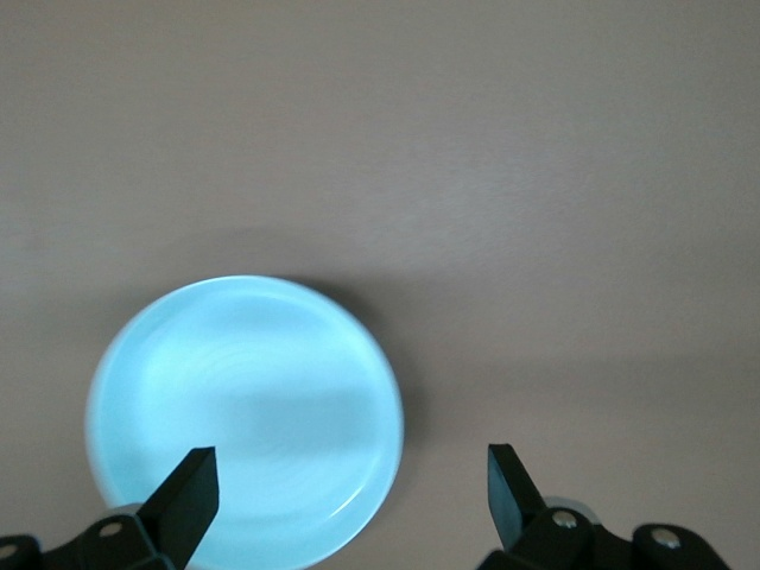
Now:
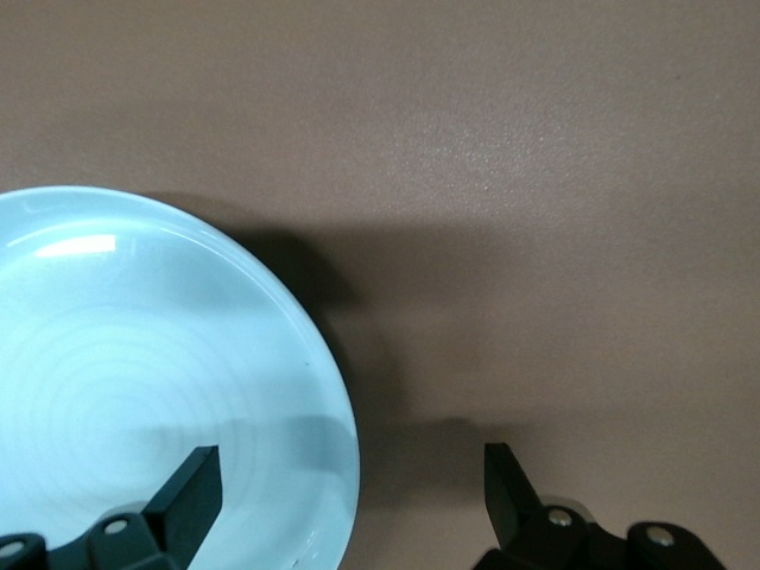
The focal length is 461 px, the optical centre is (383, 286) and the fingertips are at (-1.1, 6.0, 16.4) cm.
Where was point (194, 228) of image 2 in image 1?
[291, 294]
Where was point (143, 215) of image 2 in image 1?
[256, 287]
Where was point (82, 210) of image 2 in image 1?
[220, 290]
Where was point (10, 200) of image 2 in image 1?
[179, 293]
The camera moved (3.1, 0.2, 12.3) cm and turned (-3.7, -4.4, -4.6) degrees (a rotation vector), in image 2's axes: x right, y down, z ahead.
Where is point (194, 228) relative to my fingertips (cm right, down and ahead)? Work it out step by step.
Match in image 1: (291, 294)
Lens distortion: small
With the camera's turn undone = (291, 294) rotated by (3.7, 4.4, 4.6) degrees = (328, 258)
Shift in x = 328 - 194 = 134 px
Pixels from centre = 328 - 383 = -55 px
Depth = (focal length * move right - pixels from centre * move ahead) / shift = (461 * 3.1 - (-55) * 12.3) / 134 = (1429.1 - (-676.5)) / 134 = 2105.6 / 134 = 15.7 cm
Right of the camera = (x - centre x) * depth / focal length = (194 - 383) * 15.7 / 461 = -6.4 cm
Down from the camera = (y - centre y) * depth / focal length = (228 - 286) * 15.7 / 461 = -2.0 cm
Offset = (right, down, depth) - fingertips = (-6.4, -2.0, 15.7) - (-1.1, 6.0, 16.4) = (-5.3, -8.0, -0.7) cm
Between the fingers? no
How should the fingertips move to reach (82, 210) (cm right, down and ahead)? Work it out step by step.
Match in image 1: (220, 290)
Lens distortion: small
With the camera's turn undone = (220, 290) rotated by (3.7, 4.4, 4.6) degrees = (260, 249)
Shift in x = 260 - 82 = 178 px
Pixels from centre = 260 - 383 = -123 px
Depth = (focal length * move right - pixels from centre * move ahead) / shift = (461 * 3.1 - (-123) * 12.3) / 178 = (1429.1 - (-1512.9)) / 178 = 2942 / 178 = 16.5 cm
Right of the camera = (x - centre x) * depth / focal length = (82 - 383) * 16.5 / 461 = -10.8 cm
Down from the camera = (y - centre y) * depth / focal length = (210 - 286) * 16.5 / 461 = -2.7 cm
Offset = (right, down, depth) - fingertips = (-10.8, -2.7, 16.5) - (-1.1, 6.0, 16.4) = (-9.7, -8.7, 0.1) cm
Between the fingers? no
